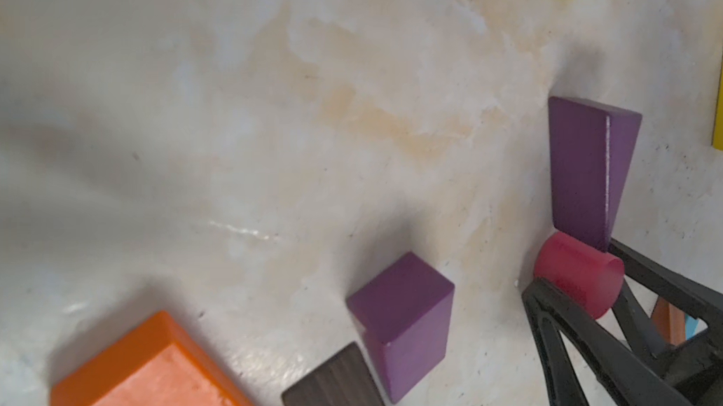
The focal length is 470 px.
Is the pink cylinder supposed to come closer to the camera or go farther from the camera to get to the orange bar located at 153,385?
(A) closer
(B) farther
(A) closer
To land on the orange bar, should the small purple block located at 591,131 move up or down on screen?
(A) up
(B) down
(B) down
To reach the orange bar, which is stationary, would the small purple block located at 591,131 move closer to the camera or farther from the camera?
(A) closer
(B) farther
(A) closer
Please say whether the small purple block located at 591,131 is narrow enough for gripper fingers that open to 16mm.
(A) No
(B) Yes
(A) No
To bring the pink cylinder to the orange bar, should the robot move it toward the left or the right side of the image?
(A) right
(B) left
(B) left
